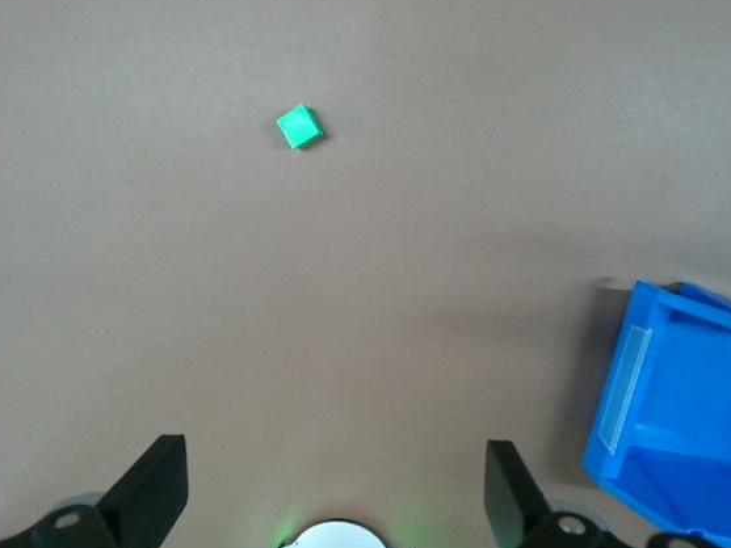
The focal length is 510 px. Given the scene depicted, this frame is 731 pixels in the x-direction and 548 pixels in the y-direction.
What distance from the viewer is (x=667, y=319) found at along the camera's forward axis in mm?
539

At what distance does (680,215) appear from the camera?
0.570 m

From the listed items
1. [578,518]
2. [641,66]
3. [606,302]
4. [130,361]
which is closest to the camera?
[578,518]

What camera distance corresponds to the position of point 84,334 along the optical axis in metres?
0.676

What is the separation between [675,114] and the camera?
1.794 ft

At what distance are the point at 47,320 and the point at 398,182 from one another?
0.499 metres

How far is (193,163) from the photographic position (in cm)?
60.9

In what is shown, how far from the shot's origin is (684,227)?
573 millimetres

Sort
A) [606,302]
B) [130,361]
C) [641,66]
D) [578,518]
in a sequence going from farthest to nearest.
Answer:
[130,361], [606,302], [641,66], [578,518]

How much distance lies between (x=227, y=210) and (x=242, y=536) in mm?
471

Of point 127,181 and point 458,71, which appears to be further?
point 127,181

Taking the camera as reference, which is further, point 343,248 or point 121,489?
point 343,248

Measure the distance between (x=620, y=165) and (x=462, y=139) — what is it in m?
0.178

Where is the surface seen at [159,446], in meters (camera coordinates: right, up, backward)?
(-0.057, -0.048, -0.140)

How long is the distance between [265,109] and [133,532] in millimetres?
535

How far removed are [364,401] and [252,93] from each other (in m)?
0.401

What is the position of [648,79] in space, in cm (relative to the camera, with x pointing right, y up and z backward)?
(30.4, 20.9, -54.1)

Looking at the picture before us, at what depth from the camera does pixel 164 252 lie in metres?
0.639

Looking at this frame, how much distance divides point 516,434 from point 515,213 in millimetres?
286

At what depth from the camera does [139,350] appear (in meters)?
0.673

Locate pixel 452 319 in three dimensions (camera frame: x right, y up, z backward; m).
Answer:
(0.106, -0.056, -0.623)

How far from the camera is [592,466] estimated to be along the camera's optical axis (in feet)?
2.016

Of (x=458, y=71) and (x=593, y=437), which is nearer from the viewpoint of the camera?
(x=458, y=71)
